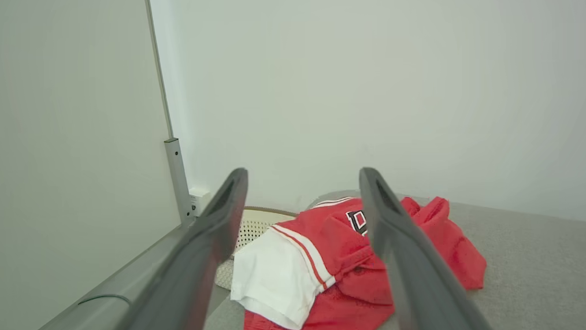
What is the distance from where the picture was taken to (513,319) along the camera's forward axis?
0.24 metres

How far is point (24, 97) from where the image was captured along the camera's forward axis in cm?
50.9

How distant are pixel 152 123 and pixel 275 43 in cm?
39.8

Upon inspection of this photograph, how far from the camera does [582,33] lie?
43.3cm

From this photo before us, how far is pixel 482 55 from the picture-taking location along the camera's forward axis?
505 millimetres

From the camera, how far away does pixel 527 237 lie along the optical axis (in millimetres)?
346

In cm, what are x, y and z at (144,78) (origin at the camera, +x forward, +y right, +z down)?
(72.9, -38.9, -22.6)

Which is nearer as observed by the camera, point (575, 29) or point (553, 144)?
point (575, 29)

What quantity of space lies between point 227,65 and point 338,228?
2.030ft

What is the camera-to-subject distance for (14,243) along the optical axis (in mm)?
530

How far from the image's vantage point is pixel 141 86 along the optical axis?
724 mm

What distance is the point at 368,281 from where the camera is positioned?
0.810ft

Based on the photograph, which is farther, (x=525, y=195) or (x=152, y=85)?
(x=152, y=85)

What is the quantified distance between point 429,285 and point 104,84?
30.41 inches

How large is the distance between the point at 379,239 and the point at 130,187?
798 mm

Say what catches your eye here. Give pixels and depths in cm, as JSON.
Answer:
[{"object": "basket", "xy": [251, 226], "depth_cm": 83.6}, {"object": "garment", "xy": [334, 260], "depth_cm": 26.1}]

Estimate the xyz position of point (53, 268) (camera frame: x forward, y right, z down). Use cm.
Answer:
(60.0, -50.6, 21.9)
